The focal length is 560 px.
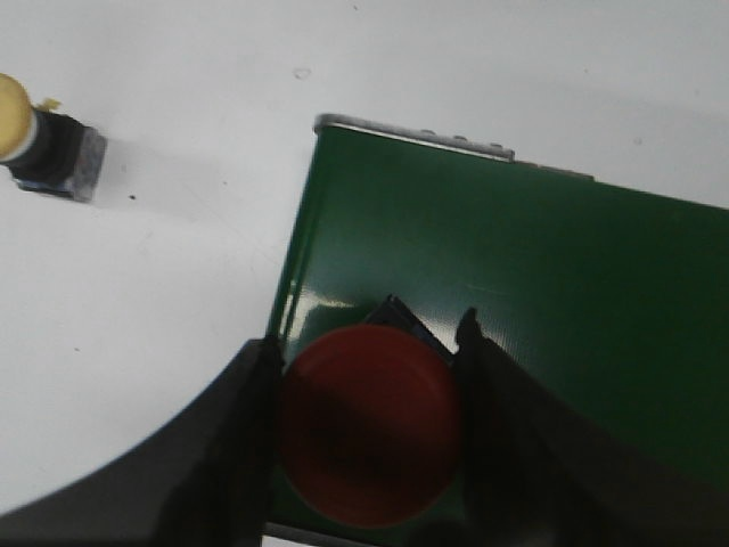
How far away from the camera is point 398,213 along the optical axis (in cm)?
22.0

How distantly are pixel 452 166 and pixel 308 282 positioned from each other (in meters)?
0.073

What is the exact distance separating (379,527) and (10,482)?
237 millimetres

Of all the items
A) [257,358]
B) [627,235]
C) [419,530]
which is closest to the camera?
[257,358]

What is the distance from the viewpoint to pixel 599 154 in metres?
0.292

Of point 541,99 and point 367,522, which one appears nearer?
point 367,522

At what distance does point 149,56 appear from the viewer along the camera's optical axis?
0.299 m

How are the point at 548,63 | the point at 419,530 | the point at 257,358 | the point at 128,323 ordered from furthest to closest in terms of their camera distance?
the point at 548,63
the point at 128,323
the point at 419,530
the point at 257,358

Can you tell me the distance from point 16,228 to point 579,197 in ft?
0.882

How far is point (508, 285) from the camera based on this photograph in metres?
0.217

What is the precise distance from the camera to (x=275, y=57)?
0.299 m

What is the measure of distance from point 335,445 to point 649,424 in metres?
0.149

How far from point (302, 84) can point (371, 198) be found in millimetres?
107

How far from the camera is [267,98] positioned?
29.5cm

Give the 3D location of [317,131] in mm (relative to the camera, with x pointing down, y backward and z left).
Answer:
(-48, -229, 20)

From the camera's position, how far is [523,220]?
0.722 feet

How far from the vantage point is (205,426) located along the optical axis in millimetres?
84

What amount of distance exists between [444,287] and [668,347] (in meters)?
0.087

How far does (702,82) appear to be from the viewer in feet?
0.981

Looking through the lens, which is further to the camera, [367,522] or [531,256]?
[531,256]

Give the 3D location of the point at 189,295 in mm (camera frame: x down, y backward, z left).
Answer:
(24, -280, 88)

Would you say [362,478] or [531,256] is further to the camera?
[531,256]

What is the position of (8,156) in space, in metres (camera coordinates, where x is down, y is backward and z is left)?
(-0.036, -0.223, 0.141)
